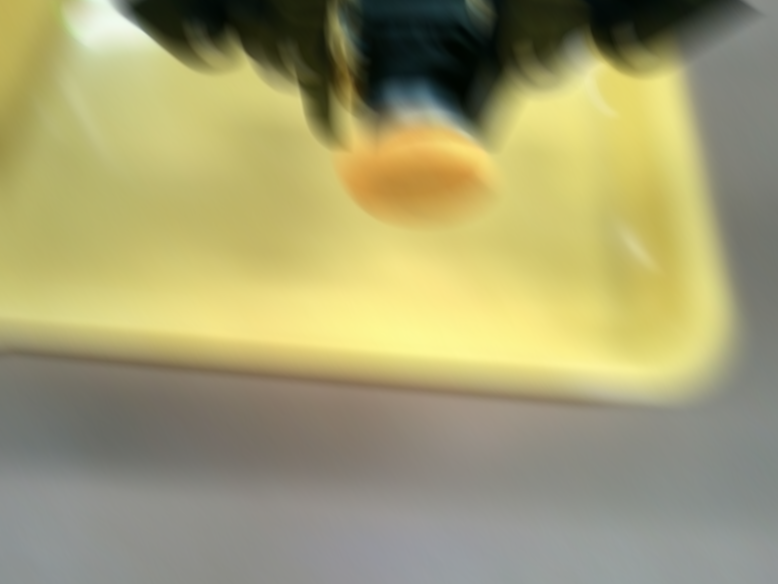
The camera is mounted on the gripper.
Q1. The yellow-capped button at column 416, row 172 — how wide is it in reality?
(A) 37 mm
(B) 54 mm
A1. A

